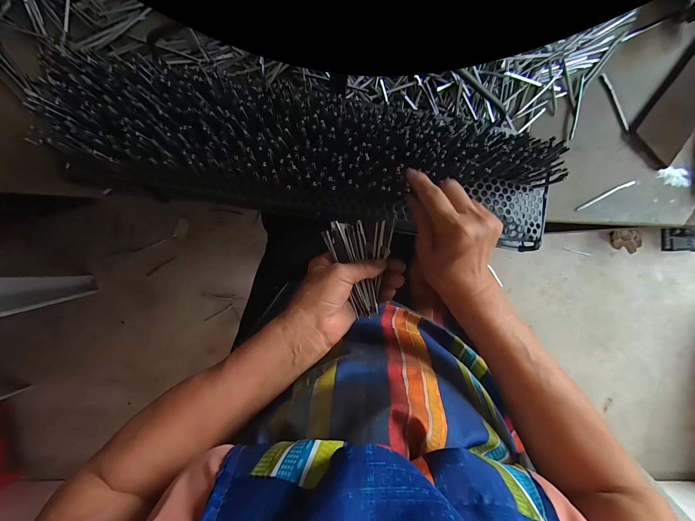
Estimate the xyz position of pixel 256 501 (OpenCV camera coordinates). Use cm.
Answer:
(-5.2, 13.8, 16.9)

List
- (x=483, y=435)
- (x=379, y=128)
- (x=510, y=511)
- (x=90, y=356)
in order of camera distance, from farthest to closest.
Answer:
(x=90, y=356) → (x=379, y=128) → (x=483, y=435) → (x=510, y=511)

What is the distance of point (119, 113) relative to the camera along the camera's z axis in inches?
12.12

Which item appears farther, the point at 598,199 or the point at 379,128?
the point at 598,199

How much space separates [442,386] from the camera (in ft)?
0.953

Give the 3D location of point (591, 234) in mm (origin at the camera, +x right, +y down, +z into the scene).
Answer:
(847, -90, 1025)

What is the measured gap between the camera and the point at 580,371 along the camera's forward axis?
102.1cm

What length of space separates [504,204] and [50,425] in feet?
4.181

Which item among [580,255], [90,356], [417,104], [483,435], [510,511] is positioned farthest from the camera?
[580,255]

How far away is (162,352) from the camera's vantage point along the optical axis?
36.51 inches

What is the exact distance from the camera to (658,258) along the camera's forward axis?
102.5 centimetres

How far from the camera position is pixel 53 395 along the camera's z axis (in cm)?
84.6

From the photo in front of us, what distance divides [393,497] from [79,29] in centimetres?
66.0

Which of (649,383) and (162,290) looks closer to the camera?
(162,290)

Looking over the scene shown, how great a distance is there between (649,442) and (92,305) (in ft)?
6.028

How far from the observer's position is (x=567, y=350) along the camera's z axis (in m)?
1.014

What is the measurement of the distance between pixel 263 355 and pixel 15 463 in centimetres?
109.3

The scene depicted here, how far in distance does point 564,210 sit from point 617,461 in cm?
36.7

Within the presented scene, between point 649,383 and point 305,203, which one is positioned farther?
point 649,383

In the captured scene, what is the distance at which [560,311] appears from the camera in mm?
1006

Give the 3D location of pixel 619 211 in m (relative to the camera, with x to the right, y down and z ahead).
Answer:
(0.439, -0.079, 0.477)

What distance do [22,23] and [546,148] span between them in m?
0.712

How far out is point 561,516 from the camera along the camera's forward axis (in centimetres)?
18.4
